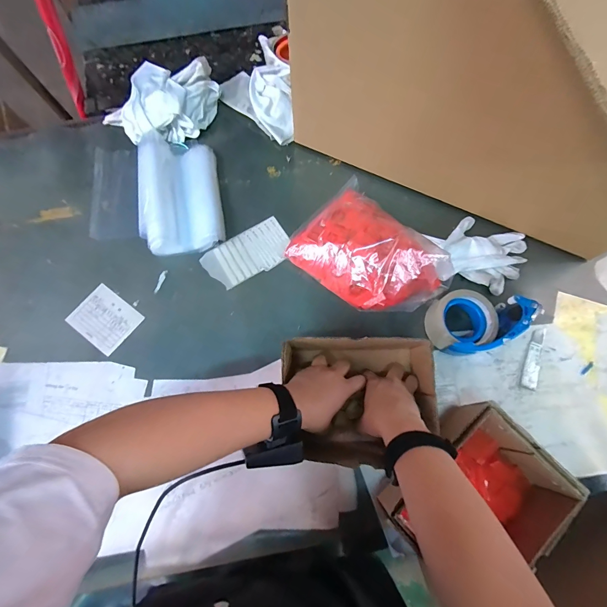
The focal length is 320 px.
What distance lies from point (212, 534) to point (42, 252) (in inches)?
21.36

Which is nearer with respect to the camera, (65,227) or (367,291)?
(367,291)

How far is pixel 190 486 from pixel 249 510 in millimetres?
94

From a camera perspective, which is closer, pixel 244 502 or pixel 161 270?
pixel 244 502

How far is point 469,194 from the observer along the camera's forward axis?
57.0cm

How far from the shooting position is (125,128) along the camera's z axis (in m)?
0.611

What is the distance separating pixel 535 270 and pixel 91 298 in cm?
77.5

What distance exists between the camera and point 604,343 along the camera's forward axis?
522 millimetres

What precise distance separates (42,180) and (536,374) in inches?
38.76

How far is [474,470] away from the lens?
427 mm

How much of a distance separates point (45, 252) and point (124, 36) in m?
0.484

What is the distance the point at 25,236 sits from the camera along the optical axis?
58.3cm

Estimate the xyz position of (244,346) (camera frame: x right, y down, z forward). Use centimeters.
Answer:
(-9.7, 7.3, 52.8)

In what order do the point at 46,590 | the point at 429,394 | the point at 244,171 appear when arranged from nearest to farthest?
the point at 46,590, the point at 429,394, the point at 244,171

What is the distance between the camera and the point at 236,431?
30.7 centimetres

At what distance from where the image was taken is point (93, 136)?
63.6cm

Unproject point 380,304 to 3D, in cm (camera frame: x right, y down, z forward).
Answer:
(12.4, 0.3, 50.8)

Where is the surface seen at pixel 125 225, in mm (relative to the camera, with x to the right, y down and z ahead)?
(-323, -140, 591)

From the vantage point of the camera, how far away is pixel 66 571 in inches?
7.25

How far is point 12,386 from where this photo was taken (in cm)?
51.5

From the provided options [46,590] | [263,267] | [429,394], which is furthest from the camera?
[263,267]

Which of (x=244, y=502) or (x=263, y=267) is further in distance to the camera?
(x=263, y=267)

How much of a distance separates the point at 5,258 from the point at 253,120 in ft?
1.677
